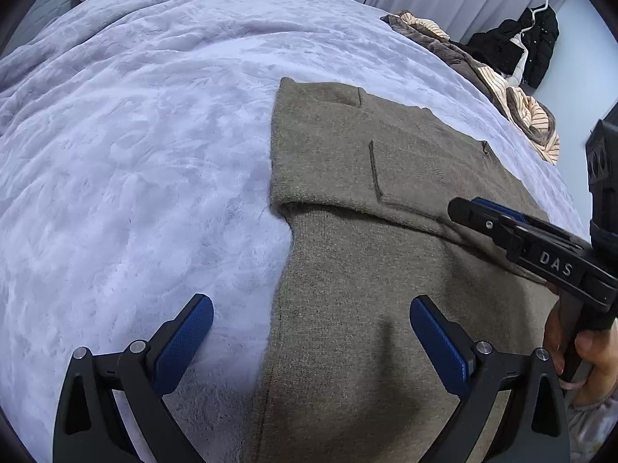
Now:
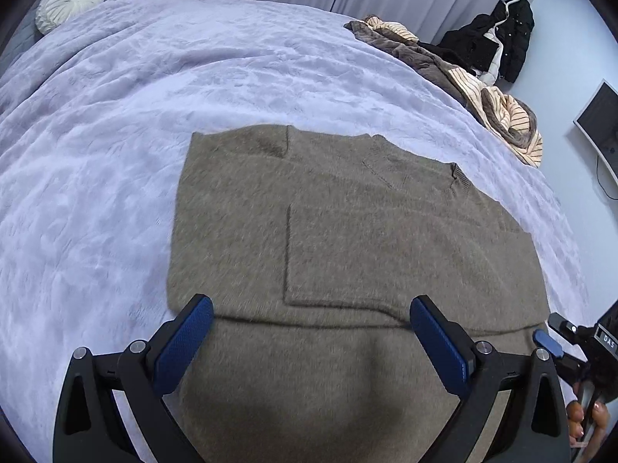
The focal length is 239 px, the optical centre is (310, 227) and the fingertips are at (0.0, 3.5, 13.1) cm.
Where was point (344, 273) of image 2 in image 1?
[419, 192]
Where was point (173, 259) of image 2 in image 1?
[278, 162]
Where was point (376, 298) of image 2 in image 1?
[444, 213]
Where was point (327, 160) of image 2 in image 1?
[389, 118]
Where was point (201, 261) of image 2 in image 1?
[303, 167]
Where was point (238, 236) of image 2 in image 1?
[333, 155]
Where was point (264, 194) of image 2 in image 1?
[349, 131]
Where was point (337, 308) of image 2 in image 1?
[418, 214]
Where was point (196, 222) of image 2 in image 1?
[295, 140]
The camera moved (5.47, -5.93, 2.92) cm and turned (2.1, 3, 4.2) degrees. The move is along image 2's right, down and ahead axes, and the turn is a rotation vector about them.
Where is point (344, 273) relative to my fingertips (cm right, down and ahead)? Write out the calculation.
Match in image 1: (419, 192)
Lens distortion: small
Without the rotation = (419, 192) rotated by (-2.1, -3, -4.2) degrees = (401, 194)
Parallax in y = 194 - 273 = -79 px
Pixels from centre = 194 - 227 = -33 px
Depth = (focal length · move down - pixels from centre · move ahead) / parallax = (239 · (-5.93) - (-33) · 2.92) / (-79) = (-1417.27 - (-96.36)) / (-79) = -1320.91 / (-79) = 16.7 cm
Right of the camera = (x - centre x) · depth / focal length = (344 - 310) · 16.7 / 239 = 2.4 cm
Down from the camera = (y - centre y) · depth / focal length = (273 - 227) · 16.7 / 239 = 3.2 cm
Offset = (right, down, depth) - fingertips = (2.4, 3.2, 16.7) - (0.0, 3.5, 13.1) = (2.4, -0.3, 3.6) cm
Between the fingers? no
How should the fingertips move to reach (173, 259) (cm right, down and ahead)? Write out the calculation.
Match in image 1: (278, 162)
Lens distortion: too large to triangulate
Depth ≈ 13.7 cm
Right of the camera ≈ -9.0 cm
Down from the camera ≈ 2.1 cm
Offset = (right, down, depth) - fingertips = (-9.0, 2.1, 13.7) - (0.0, 3.5, 13.1) = (-9.0, -1.4, 0.6) cm
Between the fingers? no
